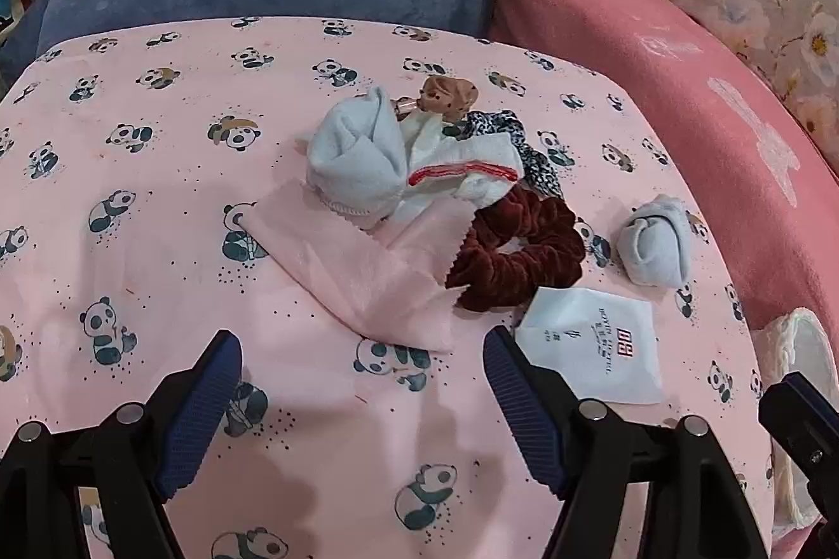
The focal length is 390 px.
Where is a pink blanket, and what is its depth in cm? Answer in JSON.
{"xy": [632, 26], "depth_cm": 39.0}
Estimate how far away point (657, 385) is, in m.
0.170
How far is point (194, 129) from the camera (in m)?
0.231
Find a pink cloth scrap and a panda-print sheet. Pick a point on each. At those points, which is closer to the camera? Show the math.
Pink cloth scrap: at (388, 293), depth ≈ 16.9 cm
Panda-print sheet: at (363, 494), depth ≈ 13.3 cm
Depths: 13.3 < 16.9
Closer to the camera: panda-print sheet
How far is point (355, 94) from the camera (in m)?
0.263
